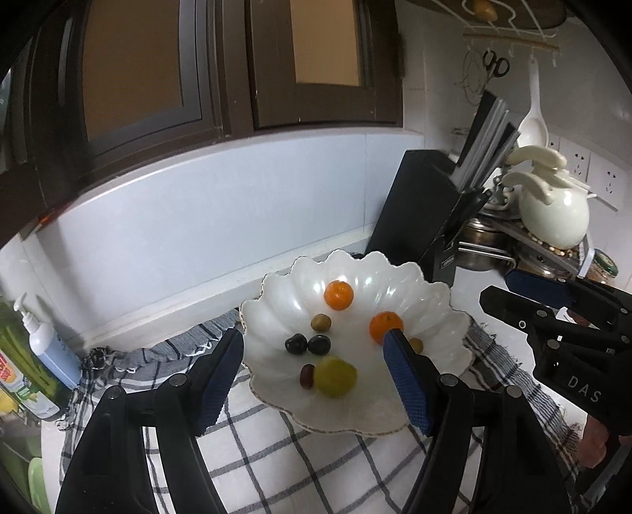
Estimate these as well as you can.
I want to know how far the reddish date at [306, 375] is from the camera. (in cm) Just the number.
26.6

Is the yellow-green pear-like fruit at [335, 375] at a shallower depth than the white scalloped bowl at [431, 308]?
yes

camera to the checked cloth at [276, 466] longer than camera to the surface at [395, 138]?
no

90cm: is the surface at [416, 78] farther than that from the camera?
no

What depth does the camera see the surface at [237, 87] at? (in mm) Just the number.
289

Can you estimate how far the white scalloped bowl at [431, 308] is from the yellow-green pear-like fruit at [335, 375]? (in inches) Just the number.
6.6

